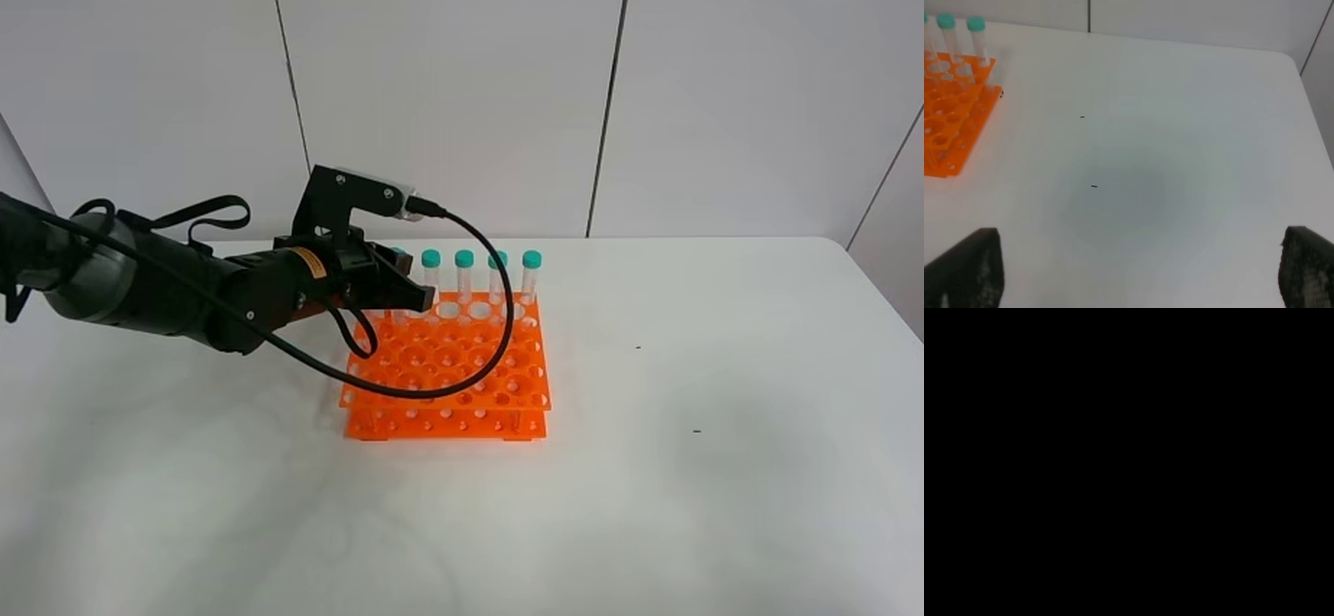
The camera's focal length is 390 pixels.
Q1. What is the depth value of point [1325, 247]? In millimeters, please. Roughly is fine.
A1. 102 mm.

Q2. How far is point [960, 247] away from the rack seen at [949, 122]? In millimeters, please. Roughly is fine.
A2. 401 mm.

Q3. Which is the more faraway one, point [1262, 202] or point [1102, 256]?
A3. Point [1262, 202].

Q4. checking depth order, the rack seen at [949, 122] or point [1040, 25] nearer the camera?
A4. The rack seen at [949, 122].

Q5. Is point [960, 247] nearer the camera than point [1220, 20] is?
A5. Yep.

Q6. Checking: how far is point [1220, 20] from point [1147, 237]? In millimeters, please. Roughly is fine.
A6. 420 mm.

